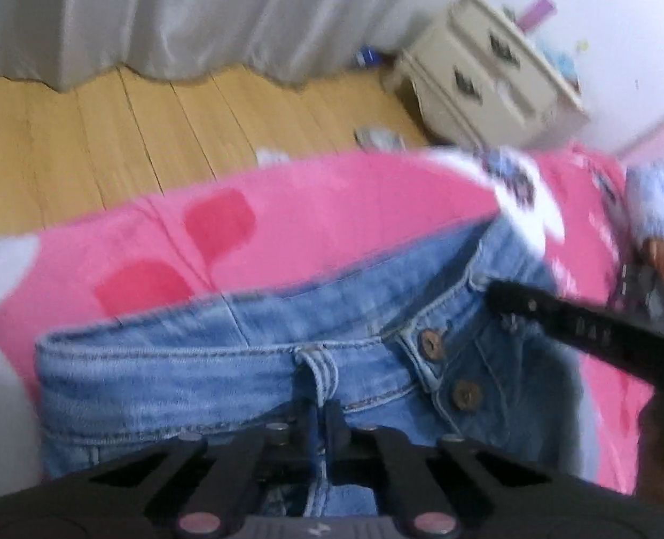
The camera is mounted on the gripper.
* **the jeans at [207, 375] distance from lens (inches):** 5.2
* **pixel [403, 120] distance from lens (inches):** 51.7
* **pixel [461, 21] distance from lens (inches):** 40.9
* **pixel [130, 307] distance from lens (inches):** 6.4
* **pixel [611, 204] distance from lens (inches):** 28.8
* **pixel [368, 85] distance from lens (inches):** 51.4
